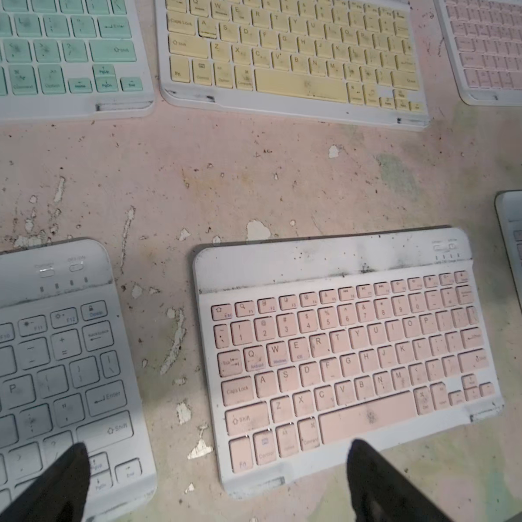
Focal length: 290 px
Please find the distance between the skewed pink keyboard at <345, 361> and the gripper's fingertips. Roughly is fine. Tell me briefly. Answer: About 6 inches.
